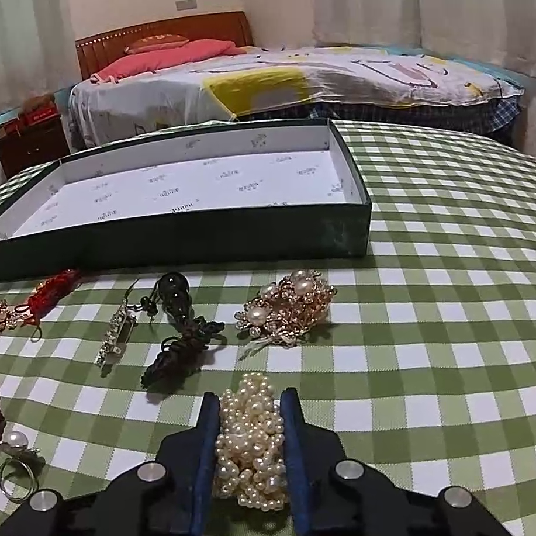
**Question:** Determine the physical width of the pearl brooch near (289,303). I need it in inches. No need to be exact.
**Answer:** 2 inches.

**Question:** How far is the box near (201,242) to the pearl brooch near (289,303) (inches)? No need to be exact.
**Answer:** 3 inches.

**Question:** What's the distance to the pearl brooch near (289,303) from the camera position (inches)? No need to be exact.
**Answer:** 7 inches.

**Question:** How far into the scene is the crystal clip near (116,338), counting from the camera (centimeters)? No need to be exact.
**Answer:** 18 centimeters.

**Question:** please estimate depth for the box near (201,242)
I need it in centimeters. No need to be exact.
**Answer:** 21 centimeters.

